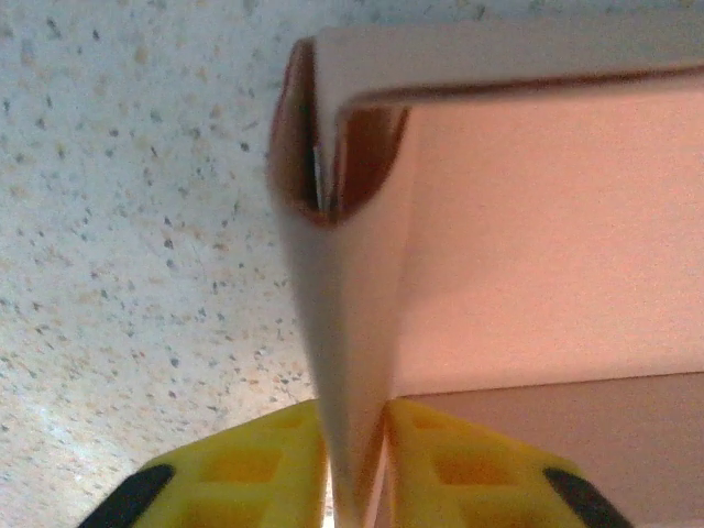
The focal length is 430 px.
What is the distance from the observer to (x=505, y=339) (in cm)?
12.1

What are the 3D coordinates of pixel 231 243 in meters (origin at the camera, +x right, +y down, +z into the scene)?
(-0.032, -0.005, 0.114)

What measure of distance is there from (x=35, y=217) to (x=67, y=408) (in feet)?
0.294

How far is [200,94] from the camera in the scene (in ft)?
0.298

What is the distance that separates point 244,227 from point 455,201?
2.10 inches

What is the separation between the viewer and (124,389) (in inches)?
6.09

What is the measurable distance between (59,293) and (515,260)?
130 millimetres

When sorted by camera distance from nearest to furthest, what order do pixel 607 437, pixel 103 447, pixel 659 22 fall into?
pixel 659 22
pixel 607 437
pixel 103 447

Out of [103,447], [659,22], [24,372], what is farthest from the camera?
[103,447]

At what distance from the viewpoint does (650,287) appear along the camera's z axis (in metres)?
0.109

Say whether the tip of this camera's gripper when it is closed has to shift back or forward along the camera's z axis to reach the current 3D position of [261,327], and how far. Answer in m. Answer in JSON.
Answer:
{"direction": "forward", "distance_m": 0.040}

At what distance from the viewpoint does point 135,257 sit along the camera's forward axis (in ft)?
0.387

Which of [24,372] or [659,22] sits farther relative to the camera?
[24,372]

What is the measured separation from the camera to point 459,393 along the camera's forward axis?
0.136 meters

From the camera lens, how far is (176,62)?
0.087 metres

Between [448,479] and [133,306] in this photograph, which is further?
[133,306]

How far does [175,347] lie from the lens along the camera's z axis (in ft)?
0.459

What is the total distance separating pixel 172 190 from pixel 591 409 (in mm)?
135

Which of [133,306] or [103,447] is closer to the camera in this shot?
[133,306]

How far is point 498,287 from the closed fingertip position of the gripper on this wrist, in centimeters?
4.9

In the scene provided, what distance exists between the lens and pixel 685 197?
9.3 centimetres

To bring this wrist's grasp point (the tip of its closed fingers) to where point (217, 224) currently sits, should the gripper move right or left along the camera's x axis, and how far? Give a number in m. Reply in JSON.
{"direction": "left", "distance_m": 0.036}

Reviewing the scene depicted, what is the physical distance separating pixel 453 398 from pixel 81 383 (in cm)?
13.1

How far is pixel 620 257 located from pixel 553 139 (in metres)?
0.039

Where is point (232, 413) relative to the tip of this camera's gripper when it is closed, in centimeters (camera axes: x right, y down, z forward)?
(-4.6, 2.2, 6.8)

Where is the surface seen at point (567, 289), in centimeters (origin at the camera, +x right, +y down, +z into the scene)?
(5.5, 0.7, 11.0)

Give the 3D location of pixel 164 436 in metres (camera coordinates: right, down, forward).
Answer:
(-0.076, 0.070, 0.173)
